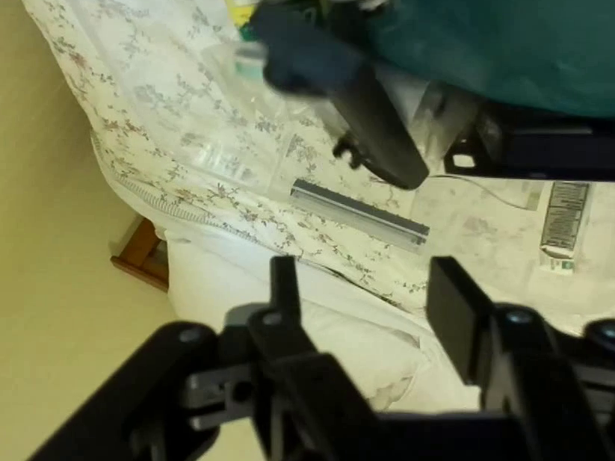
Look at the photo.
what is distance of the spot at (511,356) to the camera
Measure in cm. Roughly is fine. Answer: 11 centimetres.
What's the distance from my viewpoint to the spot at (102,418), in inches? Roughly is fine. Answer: It's 4 inches away.
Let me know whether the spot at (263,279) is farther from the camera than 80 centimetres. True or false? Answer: True
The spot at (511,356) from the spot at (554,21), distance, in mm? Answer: The distance is about 159 millimetres.
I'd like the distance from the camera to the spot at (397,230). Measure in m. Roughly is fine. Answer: Around 0.49 metres.
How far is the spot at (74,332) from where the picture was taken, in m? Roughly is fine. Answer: It's roughly 1.48 metres from the lens.
